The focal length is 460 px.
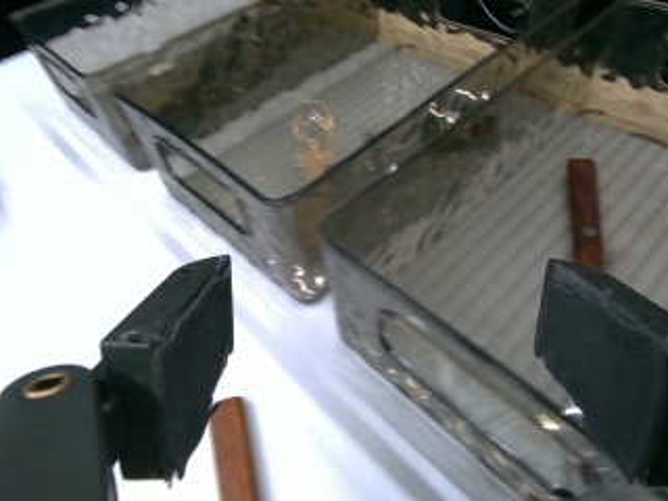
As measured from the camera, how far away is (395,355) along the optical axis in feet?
0.59

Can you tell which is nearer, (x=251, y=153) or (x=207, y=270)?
(x=207, y=270)

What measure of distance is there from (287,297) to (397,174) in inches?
3.70

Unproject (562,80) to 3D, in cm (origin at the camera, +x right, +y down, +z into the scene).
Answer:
(14.1, -10.5, 27.7)

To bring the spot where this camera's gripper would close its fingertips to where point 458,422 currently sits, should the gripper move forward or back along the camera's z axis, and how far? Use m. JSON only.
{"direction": "forward", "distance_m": 0.061}

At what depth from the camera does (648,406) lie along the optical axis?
0.07 m

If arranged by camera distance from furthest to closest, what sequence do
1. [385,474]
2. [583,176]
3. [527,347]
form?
1. [583,176]
2. [527,347]
3. [385,474]

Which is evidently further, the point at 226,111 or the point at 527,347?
the point at 226,111

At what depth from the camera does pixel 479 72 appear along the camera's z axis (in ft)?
0.78

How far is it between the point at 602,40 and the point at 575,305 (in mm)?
275

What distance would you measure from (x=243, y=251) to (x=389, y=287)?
130 mm

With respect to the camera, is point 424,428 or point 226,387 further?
point 226,387

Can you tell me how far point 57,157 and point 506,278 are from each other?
346 millimetres

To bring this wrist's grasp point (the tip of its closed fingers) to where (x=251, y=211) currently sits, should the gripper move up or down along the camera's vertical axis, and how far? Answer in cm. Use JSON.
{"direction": "up", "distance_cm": 2.4}

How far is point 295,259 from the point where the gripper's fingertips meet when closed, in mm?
107

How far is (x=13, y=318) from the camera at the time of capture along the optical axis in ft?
0.85

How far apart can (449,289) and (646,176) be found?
0.495 feet

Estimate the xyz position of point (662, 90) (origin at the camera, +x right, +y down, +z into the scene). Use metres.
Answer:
(0.208, -0.101, 0.282)

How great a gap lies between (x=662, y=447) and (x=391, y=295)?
92mm

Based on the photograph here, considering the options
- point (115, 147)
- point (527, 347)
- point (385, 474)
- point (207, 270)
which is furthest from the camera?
point (115, 147)

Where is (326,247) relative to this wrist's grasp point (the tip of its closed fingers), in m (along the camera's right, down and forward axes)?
(-0.013, -0.008, 0.056)

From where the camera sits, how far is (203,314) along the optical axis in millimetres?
78

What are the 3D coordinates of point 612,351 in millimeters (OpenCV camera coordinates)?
(46, 17, 74)

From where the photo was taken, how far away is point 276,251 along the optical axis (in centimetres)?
21.8

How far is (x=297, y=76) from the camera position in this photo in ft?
1.20

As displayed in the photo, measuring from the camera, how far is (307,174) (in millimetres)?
306

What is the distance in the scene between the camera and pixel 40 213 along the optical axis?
1.045 ft
